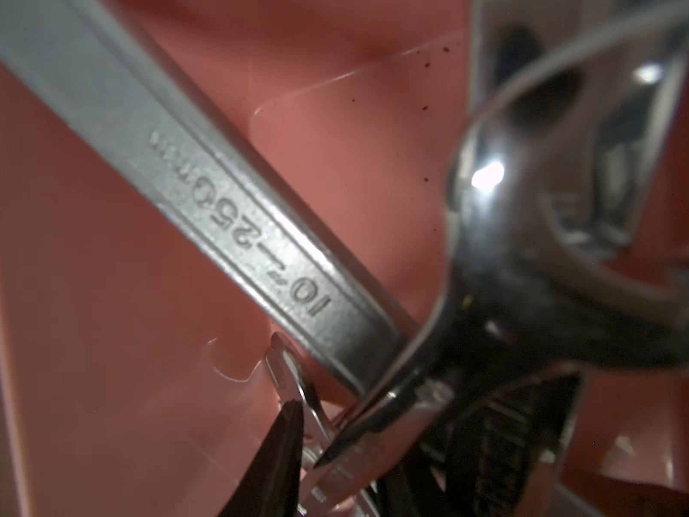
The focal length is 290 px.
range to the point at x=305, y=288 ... 63 mm
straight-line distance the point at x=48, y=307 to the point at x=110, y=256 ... 19 mm
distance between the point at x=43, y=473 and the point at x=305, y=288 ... 76 mm
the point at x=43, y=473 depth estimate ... 69 mm
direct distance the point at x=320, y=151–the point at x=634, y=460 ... 140 mm
